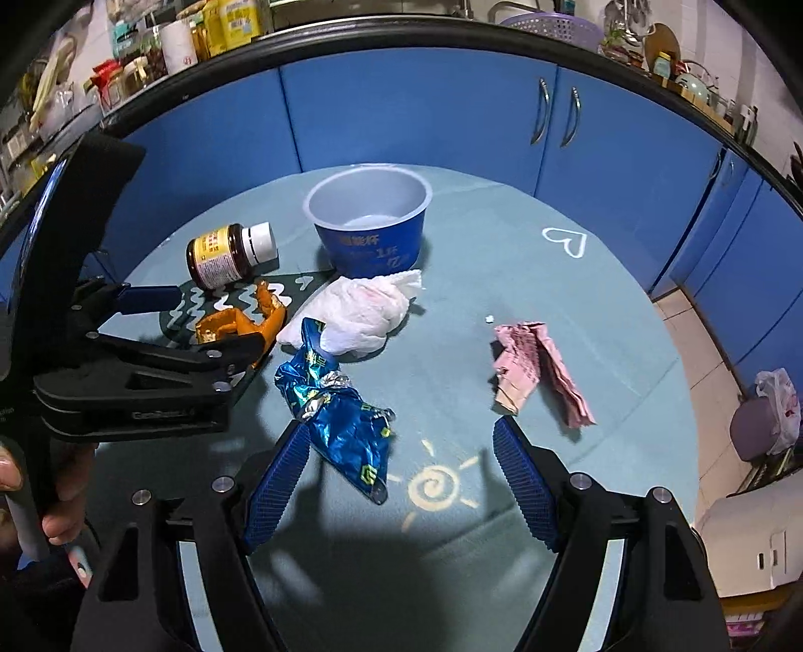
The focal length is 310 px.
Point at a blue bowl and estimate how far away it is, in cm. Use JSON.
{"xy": [366, 211], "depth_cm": 23.2}
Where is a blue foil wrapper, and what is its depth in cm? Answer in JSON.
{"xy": [350, 431], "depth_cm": 12.6}
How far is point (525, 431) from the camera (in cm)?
14.7
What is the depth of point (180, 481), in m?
0.134
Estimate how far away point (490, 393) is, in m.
0.161
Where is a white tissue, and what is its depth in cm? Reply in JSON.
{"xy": [358, 311], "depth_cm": 16.5}
